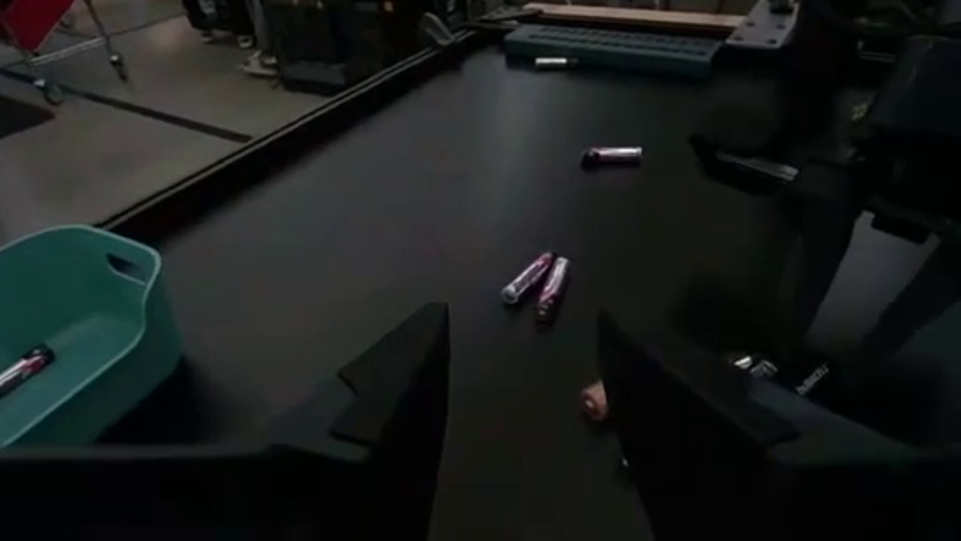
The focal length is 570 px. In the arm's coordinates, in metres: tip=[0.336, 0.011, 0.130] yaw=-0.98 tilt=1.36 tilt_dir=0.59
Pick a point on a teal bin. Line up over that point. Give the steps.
Teal bin: pixel (65, 292)
Where the gripper would land: below the picture
Error right in the picture ≈ -0.225 m
Error up in the picture ≈ 0.152 m
Picture right, in the arm's axes = (cos(yaw), sin(yaw)) = (cos(-0.98), sin(-0.98)) = (0.557, -0.830)
Picture up, in the arm's axes = (-sin(yaw), cos(yaw)) = (0.830, 0.557)
Move = error right * picture right + error up * picture up = -0.225 * (0.557, -0.830) + 0.152 * (0.830, 0.557) = (0.001, 0.271) m
Target = tip + move = (0.336, 0.011) + (0.001, 0.271) = (0.337, 0.282) m
Distance to move = sqrt(0.001^2 + 0.271^2) = 0.271 m
Lined up already (within 0.02 m)? 0.271 >= 0.02, so no
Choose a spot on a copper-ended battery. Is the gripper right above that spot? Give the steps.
Copper-ended battery: pixel (592, 411)
Where the gripper would land: below the picture
Error right in the picture ≈ 0.039 m
Error up in the picture ≈ 0.081 m
Picture right, in the arm's axes = (cos(yaw), sin(yaw)) = (cos(-0.98), sin(-0.98)) = (0.557, -0.830)
Picture up, in the arm's axes = (-sin(yaw), cos(yaw)) = (0.830, 0.557)
Move = error right * picture right + error up * picture up = 0.039 * (0.557, -0.830) + 0.081 * (0.830, 0.557) = (0.089, 0.013) m
Target = tip + move = (0.336, 0.011) + (0.089, 0.013) = (0.425, 0.024) m
Distance to move = sqrt(0.089^2 + 0.013^2) = 0.090 m
Lined up (within 0.02 m)? 0.090 >= 0.02, so no
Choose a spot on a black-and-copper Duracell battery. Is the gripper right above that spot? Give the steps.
Black-and-copper Duracell battery: pixel (529, 278)
Where the gripper would land: below the picture
Error right in the picture ≈ 0.020 m
Error up in the picture ≈ 0.168 m
Picture right, in the arm's axes = (cos(yaw), sin(yaw)) = (cos(-0.98), sin(-0.98)) = (0.557, -0.830)
Picture up, in the arm's axes = (-sin(yaw), cos(yaw)) = (0.830, 0.557)
Move = error right * picture right + error up * picture up = 0.020 * (0.557, -0.830) + 0.168 * (0.830, 0.557) = (0.151, 0.077) m
Target = tip + move = (0.336, 0.011) + (0.151, 0.077) = (0.487, 0.088) m
Distance to move = sqrt(0.151^2 + 0.077^2) = 0.169 m
Lined up (within 0.02 m)? 0.169 >= 0.02, so no
